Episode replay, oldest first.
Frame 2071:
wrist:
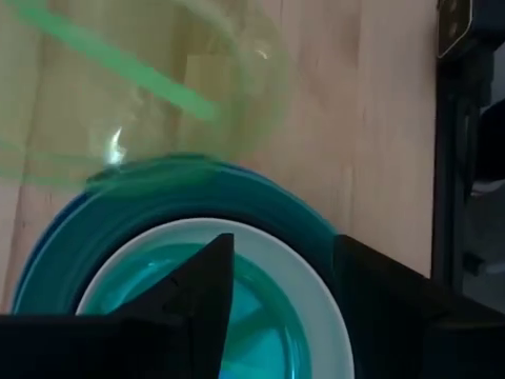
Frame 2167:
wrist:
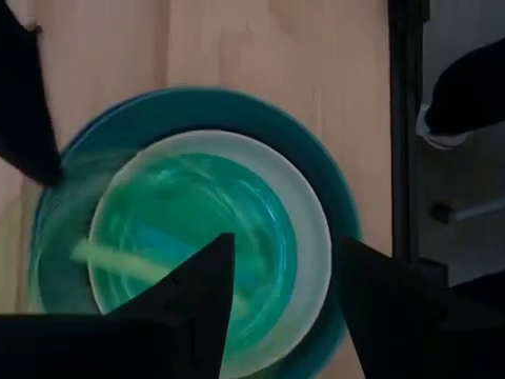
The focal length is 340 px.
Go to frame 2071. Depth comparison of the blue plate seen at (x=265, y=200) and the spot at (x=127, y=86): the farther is the spot at (x=127, y=86).
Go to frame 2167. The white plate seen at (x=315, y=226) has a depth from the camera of 25.4 centimetres.
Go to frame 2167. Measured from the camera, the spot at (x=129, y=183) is 27.2 centimetres away.
